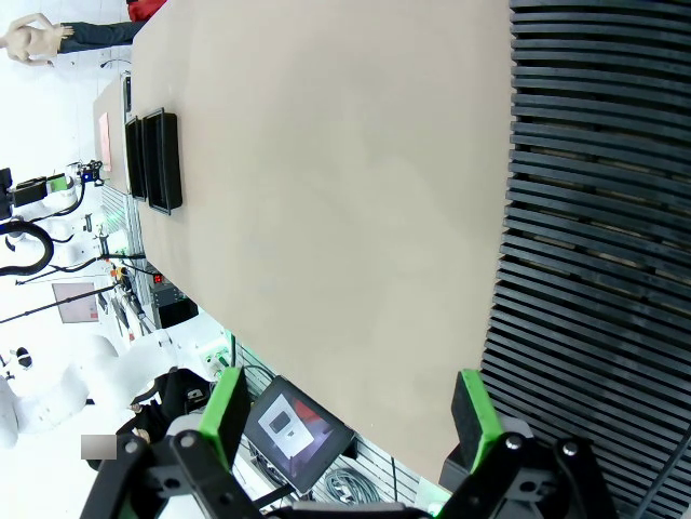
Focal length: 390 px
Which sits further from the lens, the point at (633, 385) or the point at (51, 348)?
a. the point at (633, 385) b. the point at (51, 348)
b. the point at (51, 348)
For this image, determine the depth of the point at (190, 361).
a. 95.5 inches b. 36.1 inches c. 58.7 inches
b. 36.1 inches
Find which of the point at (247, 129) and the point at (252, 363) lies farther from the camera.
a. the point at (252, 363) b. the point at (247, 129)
a. the point at (252, 363)
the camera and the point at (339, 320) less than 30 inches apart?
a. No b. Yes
b. Yes
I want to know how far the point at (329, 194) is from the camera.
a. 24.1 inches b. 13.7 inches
b. 13.7 inches
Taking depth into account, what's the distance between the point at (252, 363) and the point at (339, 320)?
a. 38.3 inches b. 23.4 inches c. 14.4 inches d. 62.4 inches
b. 23.4 inches
